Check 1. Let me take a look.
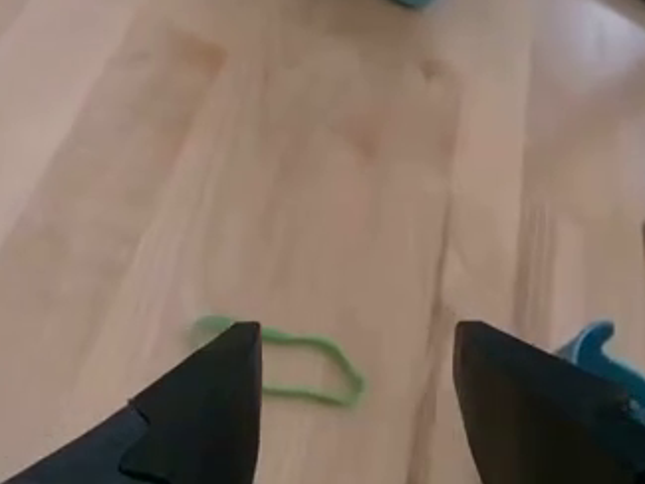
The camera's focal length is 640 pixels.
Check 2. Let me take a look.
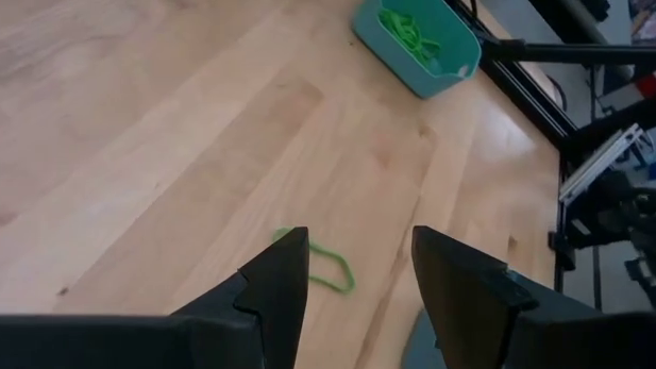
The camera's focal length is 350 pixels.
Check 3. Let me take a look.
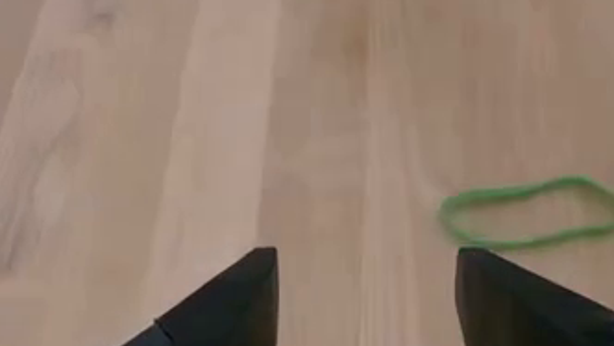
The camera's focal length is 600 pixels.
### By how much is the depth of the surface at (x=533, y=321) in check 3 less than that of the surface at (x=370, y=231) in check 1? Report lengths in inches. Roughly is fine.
10 in.

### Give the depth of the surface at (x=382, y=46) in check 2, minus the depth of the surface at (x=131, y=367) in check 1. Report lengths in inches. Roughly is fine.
6 in.

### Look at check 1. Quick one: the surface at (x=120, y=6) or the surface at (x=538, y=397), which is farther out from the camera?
The surface at (x=120, y=6).

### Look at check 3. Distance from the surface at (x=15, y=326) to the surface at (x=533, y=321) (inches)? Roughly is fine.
10 in.

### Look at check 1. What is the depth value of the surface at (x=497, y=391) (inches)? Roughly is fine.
4 in.

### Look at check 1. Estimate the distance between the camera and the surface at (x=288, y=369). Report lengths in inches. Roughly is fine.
11 in.

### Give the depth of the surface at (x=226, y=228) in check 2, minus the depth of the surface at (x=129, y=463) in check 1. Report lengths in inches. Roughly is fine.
7 in.

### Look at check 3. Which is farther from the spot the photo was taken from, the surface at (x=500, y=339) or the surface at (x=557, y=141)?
The surface at (x=557, y=141).

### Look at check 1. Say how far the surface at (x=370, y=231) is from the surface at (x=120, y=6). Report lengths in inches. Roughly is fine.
7 in.

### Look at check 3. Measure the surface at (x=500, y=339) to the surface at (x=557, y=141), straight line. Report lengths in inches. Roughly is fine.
8 in.

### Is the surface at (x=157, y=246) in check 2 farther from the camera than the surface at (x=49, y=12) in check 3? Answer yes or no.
No.

